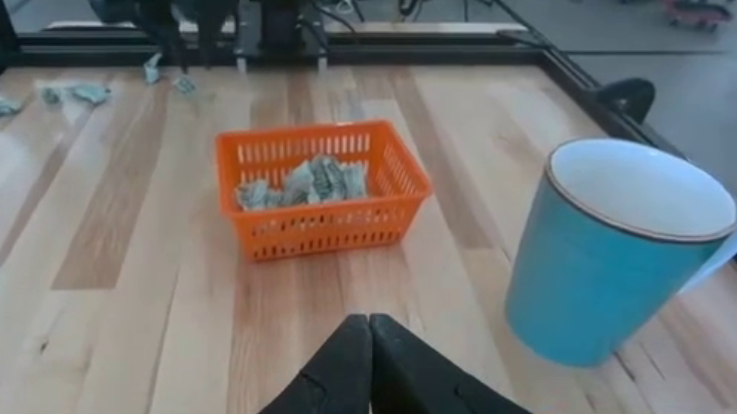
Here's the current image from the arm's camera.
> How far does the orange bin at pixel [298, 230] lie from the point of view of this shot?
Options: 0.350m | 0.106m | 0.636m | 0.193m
0.350m
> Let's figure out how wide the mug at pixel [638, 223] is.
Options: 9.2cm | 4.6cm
9.2cm
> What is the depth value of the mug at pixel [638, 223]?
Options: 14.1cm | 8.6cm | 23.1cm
23.1cm
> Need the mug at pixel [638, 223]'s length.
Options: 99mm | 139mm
139mm
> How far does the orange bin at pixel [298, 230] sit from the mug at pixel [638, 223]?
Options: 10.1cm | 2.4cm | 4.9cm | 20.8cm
20.8cm
